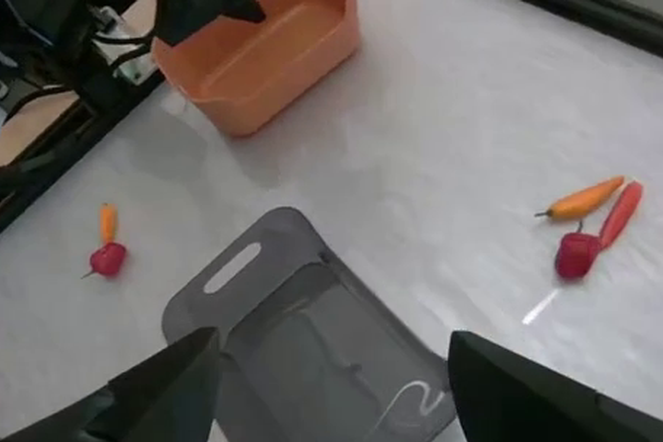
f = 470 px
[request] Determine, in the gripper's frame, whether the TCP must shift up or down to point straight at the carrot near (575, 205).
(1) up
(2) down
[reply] 2
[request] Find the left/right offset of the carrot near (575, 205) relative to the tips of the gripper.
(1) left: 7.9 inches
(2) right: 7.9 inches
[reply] 2
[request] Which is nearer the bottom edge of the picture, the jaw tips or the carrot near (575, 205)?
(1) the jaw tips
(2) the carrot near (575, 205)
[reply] 1
